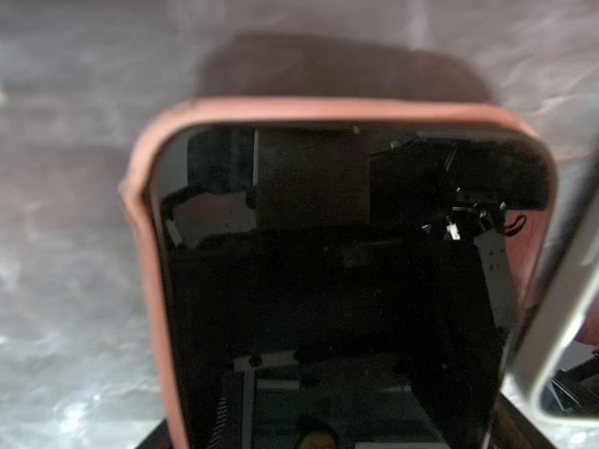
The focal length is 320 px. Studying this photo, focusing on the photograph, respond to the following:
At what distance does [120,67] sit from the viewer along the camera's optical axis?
62 mm

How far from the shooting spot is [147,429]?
0.337 feet

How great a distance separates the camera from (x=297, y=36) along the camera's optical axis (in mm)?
59

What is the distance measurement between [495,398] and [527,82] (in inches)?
2.57

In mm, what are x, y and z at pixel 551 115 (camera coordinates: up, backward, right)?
(21, -60, 53)

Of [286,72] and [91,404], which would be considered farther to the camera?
[91,404]

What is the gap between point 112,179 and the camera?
7.0 centimetres

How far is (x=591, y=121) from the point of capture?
0.059 metres

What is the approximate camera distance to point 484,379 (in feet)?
0.220

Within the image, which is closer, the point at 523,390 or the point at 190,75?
the point at 190,75

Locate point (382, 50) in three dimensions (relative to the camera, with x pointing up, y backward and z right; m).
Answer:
(0.031, -0.058, 0.016)

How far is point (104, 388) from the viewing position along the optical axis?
0.096 meters

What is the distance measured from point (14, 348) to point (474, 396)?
0.112 m

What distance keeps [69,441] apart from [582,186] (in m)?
0.155

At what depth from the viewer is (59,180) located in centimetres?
7.0

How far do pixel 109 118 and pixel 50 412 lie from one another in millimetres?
83
